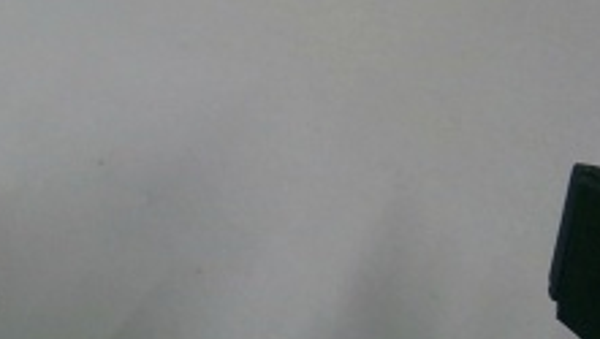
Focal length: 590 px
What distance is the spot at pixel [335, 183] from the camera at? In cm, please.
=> About 16.3 cm from the camera.
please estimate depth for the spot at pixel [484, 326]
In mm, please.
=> Approximately 147 mm.
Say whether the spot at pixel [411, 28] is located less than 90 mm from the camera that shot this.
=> No
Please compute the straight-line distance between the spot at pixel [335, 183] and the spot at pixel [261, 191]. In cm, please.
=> Close to 2.1 cm.
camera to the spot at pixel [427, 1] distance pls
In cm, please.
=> Roughly 22.2 cm.
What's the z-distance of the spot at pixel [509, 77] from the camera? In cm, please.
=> The depth is 20.5 cm.
